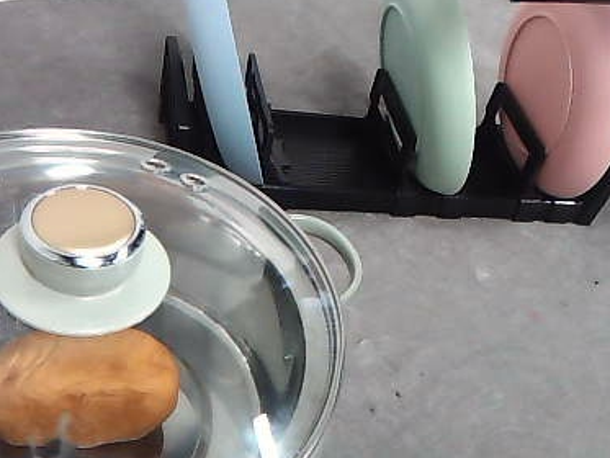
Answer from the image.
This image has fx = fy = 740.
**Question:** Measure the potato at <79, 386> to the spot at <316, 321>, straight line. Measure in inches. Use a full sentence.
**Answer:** Going straight from the potato at <79, 386> to the spot at <316, 321> covers 4.7 inches.

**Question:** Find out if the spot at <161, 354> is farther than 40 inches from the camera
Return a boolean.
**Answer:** false

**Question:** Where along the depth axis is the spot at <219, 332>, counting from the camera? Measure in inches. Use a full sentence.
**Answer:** The spot at <219, 332> is at a depth of 18.2 inches.

